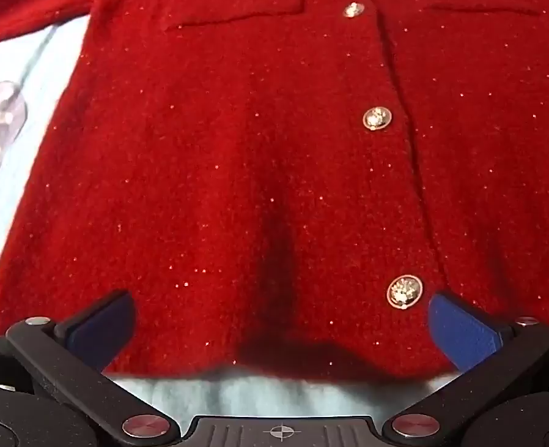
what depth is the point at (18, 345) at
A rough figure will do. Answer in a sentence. I'd say 8 centimeters.
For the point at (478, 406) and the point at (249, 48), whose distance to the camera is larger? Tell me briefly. The point at (249, 48), by depth.
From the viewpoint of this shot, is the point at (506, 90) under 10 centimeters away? no
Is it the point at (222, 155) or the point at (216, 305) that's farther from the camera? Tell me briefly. Probably the point at (222, 155).
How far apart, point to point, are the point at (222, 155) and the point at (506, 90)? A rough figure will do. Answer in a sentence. It's about 19 centimeters.
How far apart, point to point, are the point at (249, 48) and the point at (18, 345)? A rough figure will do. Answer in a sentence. My estimate is 28 centimeters.
